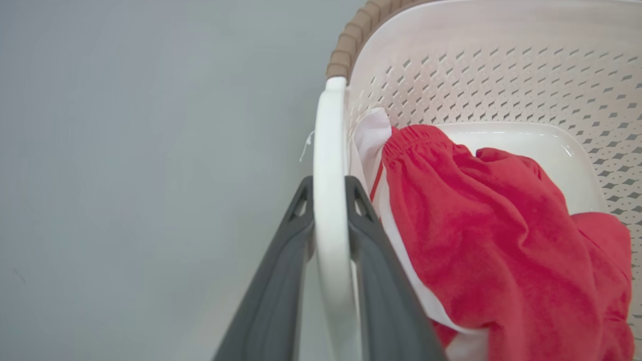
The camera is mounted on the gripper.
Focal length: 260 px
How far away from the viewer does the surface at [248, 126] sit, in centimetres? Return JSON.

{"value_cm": 25.3}

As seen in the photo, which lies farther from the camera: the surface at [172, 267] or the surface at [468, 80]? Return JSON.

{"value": "surface at [172, 267]"}

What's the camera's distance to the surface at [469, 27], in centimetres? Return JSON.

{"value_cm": 15.5}

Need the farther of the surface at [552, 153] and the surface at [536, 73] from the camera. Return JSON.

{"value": "surface at [552, 153]"}

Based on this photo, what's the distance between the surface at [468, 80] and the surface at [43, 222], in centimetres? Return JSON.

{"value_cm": 38.7}

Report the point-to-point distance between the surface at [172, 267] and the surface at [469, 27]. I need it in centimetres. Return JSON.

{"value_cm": 28.9}

